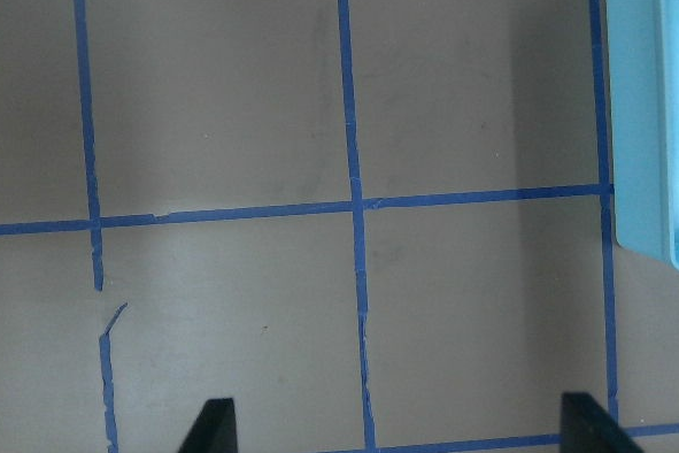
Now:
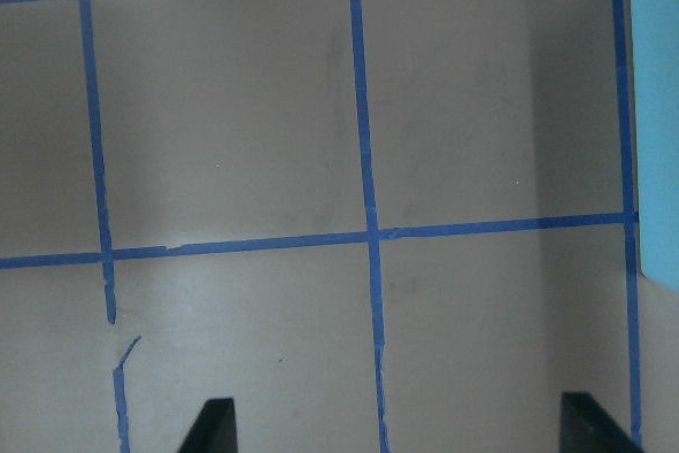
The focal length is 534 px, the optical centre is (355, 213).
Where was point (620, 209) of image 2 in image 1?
[596, 181]
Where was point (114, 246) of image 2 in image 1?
[102, 214]
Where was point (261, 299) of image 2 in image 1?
[247, 267]
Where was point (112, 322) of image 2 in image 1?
[98, 289]
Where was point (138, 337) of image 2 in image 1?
[125, 304]
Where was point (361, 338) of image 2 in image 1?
[345, 306]
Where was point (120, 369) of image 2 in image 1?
[106, 336]
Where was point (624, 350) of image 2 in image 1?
[600, 318]
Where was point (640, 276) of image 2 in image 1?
[616, 246]
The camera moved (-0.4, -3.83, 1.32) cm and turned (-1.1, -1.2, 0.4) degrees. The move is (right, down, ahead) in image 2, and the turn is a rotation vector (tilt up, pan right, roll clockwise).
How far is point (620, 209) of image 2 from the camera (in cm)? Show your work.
Same point in image 1: (596, 181)
Lens distortion: small
With the camera's turn undone = (596, 181) rotated by (1.1, 1.2, -0.4) degrees = (610, 169)
Shift in y = 169 - 209 = -40 px
Pixels from centre = 169 - 213 = -44 px
Depth = (focal length * move down - pixels from centre * move ahead) / shift = (534 * (-3.83) - (-44) * 1.32) / (-40) = (-2045.22 - (-58.08)) / (-40) = -1987.14 / (-40) = 49.7 cm
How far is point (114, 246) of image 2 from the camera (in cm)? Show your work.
Same point in image 1: (102, 214)
Lens distortion: small
With the camera's turn undone = (102, 214) rotated by (1.1, 1.2, -0.4) degrees = (116, 205)
Shift in y = 205 - 246 = -41 px
Pixels from centre = 205 - 213 = -8 px
Depth = (focal length * move down - pixels from centre * move ahead) / shift = (534 * (-3.83) - (-8) * 1.32) / (-41) = (-2045.22 - (-10.56)) / (-41) = -2034.66 / (-41) = 49.6 cm
